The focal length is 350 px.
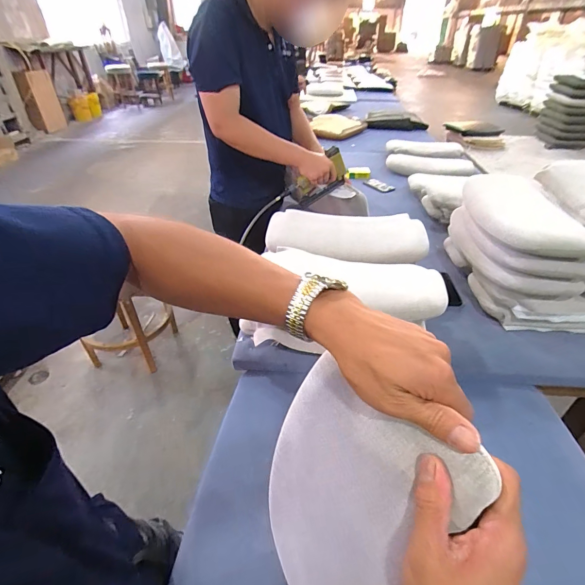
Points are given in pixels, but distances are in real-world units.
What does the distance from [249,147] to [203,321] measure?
46.45 inches

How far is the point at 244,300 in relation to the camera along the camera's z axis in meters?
0.300

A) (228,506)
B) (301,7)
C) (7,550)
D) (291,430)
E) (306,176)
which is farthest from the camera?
(301,7)

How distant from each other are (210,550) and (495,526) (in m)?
0.512

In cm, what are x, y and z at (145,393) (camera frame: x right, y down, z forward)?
(-74.4, 51.6, 178.9)

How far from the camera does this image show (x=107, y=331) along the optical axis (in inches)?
81.02

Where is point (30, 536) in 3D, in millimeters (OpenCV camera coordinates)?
(-161, 151, 219)

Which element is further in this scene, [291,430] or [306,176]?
[306,176]

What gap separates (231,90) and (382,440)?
1106 mm

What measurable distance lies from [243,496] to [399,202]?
1.379 meters

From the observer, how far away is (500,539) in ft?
0.681

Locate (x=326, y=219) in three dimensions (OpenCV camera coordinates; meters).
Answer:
(0.104, -0.219, 1.048)

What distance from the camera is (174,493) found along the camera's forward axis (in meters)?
1.314

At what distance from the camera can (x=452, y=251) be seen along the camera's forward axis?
1.127 m

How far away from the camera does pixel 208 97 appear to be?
1.101 meters

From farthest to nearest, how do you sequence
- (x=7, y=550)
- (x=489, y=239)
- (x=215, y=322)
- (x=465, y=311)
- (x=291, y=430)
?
(x=215, y=322) > (x=465, y=311) > (x=489, y=239) > (x=291, y=430) > (x=7, y=550)

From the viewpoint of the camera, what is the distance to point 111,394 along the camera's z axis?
5.937ft

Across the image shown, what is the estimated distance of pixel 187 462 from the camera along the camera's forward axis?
141.9 centimetres

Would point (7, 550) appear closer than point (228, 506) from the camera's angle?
Yes

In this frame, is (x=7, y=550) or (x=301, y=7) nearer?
(x=7, y=550)

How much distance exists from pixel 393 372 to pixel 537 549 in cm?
72.0

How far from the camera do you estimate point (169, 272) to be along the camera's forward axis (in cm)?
31.7

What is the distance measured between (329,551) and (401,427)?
0.173m
